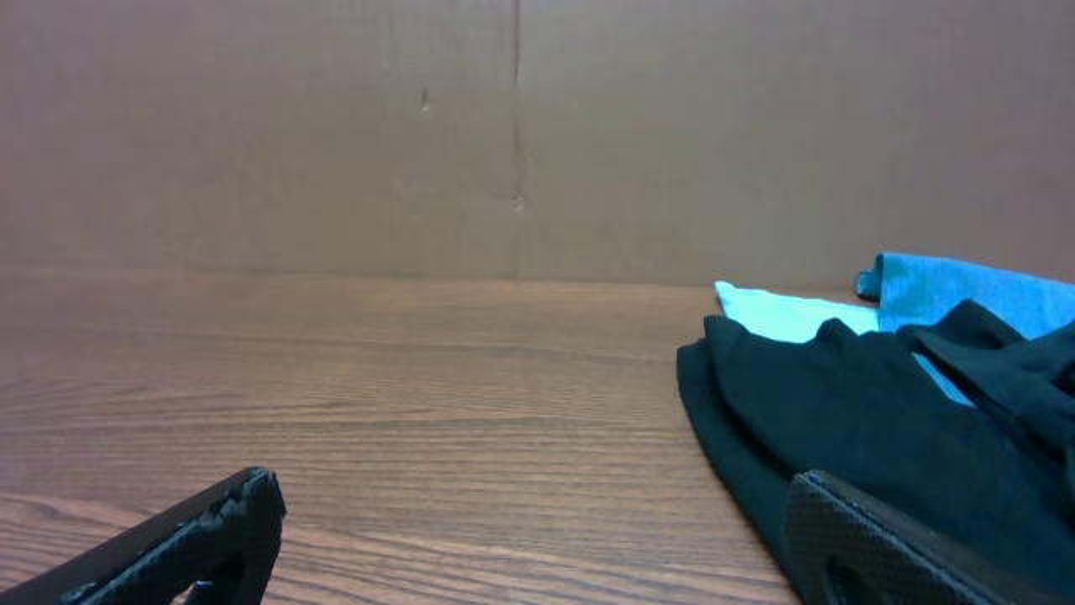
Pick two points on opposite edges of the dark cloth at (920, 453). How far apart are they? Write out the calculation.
Actual size: about 19.2 cm
Opposite edges: (713, 462), (1040, 449)
Apparent size = sqrt((1040 - 713)^2 + (462 - 449)^2) = 327 px
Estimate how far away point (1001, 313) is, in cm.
47.8
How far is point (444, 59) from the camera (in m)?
0.57
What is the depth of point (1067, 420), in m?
0.32
